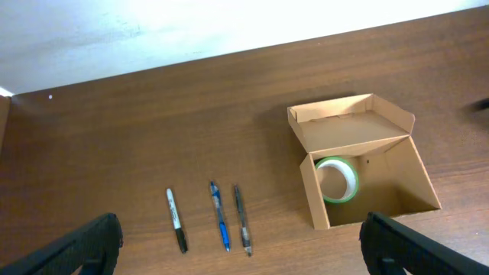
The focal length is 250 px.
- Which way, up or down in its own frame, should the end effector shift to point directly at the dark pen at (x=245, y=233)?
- Down
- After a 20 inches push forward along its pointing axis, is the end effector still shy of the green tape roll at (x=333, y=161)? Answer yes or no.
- No
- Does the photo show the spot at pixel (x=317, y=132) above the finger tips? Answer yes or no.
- Yes
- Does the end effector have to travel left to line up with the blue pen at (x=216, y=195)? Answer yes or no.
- Yes
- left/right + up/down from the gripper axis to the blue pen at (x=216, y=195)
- Left by 6.3 centimeters and down by 27.1 centimeters
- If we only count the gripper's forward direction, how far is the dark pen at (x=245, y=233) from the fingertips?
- 29.4 centimeters
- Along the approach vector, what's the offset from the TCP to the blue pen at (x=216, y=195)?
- 35.0 centimeters
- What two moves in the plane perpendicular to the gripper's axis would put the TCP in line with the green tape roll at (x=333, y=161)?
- Right by 17.5 centimeters and down by 18.8 centimeters
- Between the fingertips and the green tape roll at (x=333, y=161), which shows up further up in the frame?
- The green tape roll at (x=333, y=161)
